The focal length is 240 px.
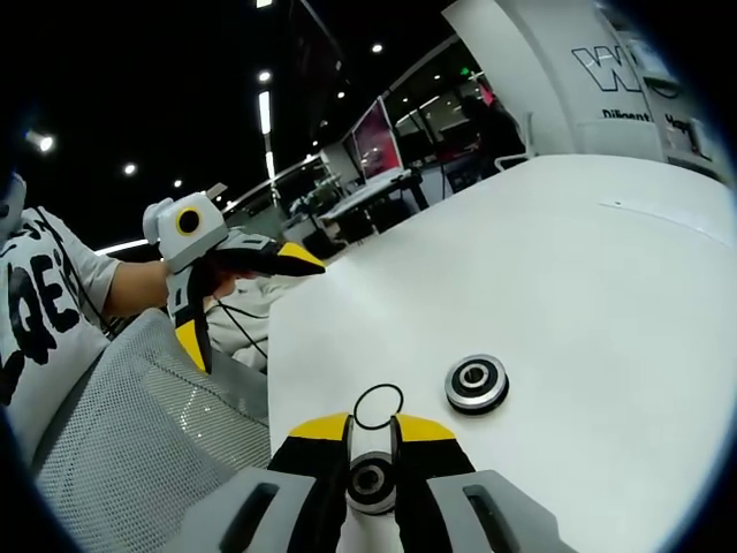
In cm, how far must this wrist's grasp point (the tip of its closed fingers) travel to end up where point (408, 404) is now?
5.3

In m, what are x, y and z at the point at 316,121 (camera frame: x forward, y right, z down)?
(3.272, -0.922, -2.908)

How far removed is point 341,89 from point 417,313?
151.54 inches

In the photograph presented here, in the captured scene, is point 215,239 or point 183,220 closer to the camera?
point 183,220

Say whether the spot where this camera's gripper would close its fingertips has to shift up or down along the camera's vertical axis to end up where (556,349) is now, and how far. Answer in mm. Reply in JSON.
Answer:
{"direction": "up", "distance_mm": 21}

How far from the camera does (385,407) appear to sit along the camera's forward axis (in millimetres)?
175

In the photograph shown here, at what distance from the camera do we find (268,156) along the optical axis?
11.503 ft

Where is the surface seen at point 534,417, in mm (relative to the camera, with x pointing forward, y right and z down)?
(110, 100, 76)

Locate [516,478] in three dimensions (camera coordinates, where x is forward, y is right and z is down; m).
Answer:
(0.085, 0.079, 0.100)

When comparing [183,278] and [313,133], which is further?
[313,133]

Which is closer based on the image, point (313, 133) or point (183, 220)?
point (183, 220)

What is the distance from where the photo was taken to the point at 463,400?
13.1cm

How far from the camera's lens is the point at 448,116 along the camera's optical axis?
2.722 meters

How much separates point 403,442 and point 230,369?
0.266m

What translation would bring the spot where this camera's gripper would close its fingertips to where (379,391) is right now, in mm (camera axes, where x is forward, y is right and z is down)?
(66, 3, 19)

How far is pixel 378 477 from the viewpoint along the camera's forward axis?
4.27 inches

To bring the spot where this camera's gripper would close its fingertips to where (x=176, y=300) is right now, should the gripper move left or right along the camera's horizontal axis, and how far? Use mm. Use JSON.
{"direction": "left", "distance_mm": 179}

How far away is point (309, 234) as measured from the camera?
3.399 metres

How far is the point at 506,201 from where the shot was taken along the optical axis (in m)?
0.434

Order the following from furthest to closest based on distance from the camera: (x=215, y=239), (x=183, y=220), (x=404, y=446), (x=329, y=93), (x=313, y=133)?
(x=313, y=133)
(x=329, y=93)
(x=215, y=239)
(x=183, y=220)
(x=404, y=446)

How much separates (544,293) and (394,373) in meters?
0.160

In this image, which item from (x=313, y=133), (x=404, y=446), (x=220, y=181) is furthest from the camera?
(x=313, y=133)

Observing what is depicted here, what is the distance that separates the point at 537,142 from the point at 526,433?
212.8cm

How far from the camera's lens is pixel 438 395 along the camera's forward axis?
0.162 meters

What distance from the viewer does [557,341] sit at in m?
0.142

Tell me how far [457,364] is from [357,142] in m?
0.873

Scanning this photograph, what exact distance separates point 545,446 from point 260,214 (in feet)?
15.811
